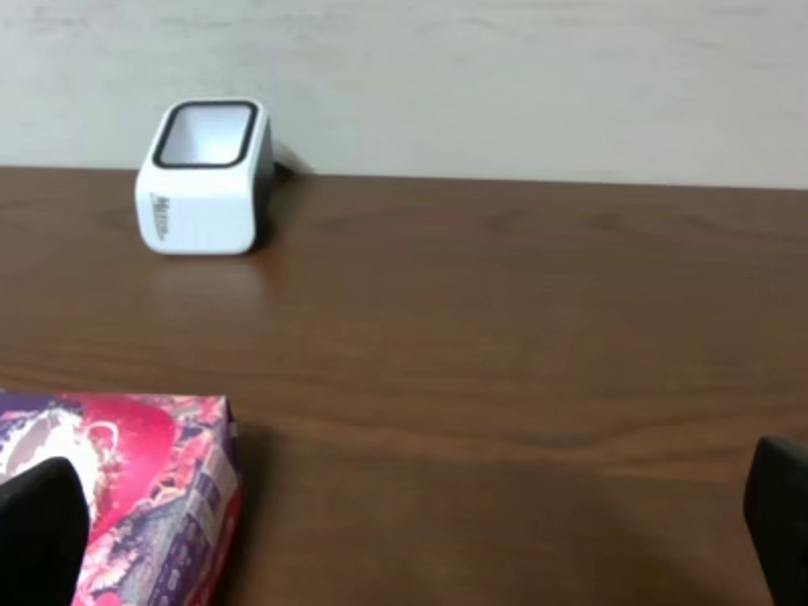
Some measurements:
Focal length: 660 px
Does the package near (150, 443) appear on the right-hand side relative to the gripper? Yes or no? No
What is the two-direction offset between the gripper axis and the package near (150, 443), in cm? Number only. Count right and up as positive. [-9.7, -9.3]
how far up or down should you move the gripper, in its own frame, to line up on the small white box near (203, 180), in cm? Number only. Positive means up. -6.4
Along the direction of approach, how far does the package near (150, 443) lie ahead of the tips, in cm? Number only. 12.8
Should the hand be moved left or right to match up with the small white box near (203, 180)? left
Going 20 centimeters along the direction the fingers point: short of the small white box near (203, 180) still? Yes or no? Yes
